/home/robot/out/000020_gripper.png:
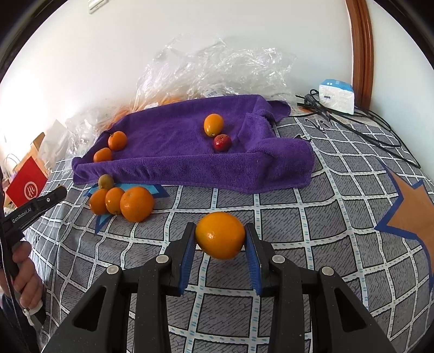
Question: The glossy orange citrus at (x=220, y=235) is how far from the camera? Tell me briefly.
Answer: Maybe 10.0 cm.

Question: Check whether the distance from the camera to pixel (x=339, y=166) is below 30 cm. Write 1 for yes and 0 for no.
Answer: 1

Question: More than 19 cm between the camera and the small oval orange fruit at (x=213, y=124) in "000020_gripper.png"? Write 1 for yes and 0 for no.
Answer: 1

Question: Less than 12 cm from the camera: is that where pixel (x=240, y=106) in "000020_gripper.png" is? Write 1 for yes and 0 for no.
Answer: 0

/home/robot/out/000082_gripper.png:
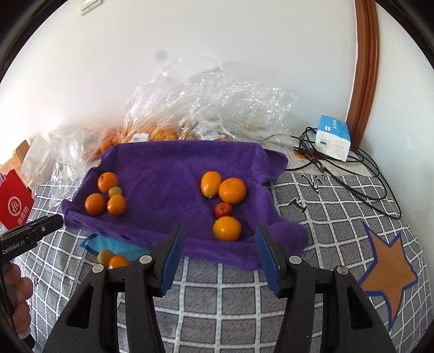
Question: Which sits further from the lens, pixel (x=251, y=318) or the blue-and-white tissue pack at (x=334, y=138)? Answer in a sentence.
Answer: It's the blue-and-white tissue pack at (x=334, y=138).

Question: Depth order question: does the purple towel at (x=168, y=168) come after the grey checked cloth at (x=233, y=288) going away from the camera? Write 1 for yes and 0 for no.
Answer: 1

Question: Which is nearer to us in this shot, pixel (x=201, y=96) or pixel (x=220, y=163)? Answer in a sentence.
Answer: Pixel (x=220, y=163) is nearer.

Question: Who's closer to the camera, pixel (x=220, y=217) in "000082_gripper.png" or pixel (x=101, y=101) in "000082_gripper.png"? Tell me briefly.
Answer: Going with pixel (x=220, y=217) in "000082_gripper.png".

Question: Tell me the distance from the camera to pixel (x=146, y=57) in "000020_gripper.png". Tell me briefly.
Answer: Somewhere near 36.1 cm.

